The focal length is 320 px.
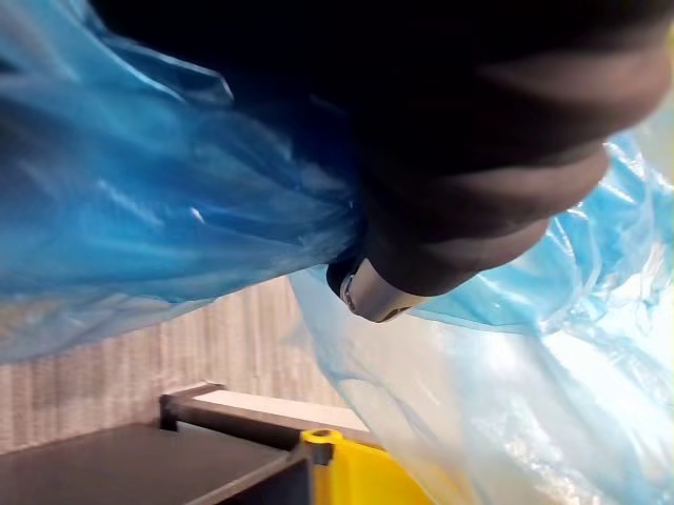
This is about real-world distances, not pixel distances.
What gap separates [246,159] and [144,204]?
4.9 cm

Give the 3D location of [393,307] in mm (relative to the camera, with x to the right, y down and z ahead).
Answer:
(17, 16, 112)

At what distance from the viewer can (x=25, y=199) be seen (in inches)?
4.81

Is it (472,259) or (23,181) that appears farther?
(23,181)

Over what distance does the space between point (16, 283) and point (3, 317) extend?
1.5cm

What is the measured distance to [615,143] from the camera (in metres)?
0.118

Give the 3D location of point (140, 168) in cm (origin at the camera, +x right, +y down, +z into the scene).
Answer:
(-5.5, -2.5, 8.5)

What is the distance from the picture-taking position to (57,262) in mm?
144

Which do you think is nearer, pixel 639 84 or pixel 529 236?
pixel 639 84

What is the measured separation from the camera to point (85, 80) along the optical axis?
0.219 ft

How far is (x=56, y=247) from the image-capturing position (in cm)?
13.9

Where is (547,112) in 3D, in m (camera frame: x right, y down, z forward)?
(0.032, -0.024, 0.050)

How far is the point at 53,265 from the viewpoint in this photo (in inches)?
5.65

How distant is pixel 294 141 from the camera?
0.241ft

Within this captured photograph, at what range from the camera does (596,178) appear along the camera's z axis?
66 mm

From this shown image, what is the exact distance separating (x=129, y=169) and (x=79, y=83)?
23 mm

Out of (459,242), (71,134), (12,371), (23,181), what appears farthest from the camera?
(12,371)

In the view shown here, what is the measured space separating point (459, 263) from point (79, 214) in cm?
14.9

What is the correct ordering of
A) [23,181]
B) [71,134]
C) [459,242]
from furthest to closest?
1. [23,181]
2. [71,134]
3. [459,242]

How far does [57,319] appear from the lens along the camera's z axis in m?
0.203
